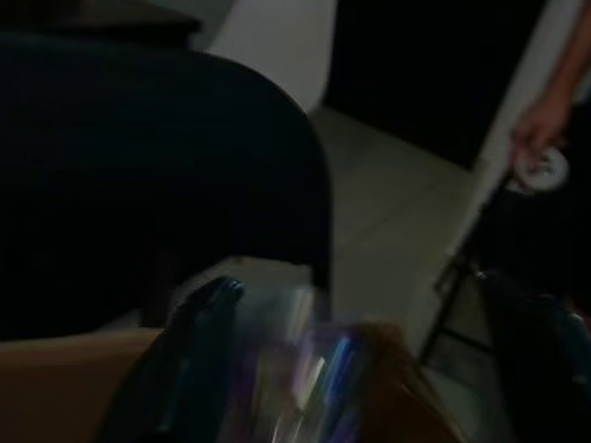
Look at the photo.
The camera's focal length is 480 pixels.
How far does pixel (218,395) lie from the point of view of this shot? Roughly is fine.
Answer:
86 mm
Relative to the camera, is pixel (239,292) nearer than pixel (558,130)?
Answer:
yep
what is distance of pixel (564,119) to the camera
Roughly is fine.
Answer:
647 mm
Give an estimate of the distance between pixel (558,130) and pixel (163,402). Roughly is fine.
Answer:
711 mm
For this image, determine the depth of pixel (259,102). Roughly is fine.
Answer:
419 mm
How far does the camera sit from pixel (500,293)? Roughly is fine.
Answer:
95 mm
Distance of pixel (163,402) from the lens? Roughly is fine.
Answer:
72 mm
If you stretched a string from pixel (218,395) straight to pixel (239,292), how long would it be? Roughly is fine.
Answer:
23 mm
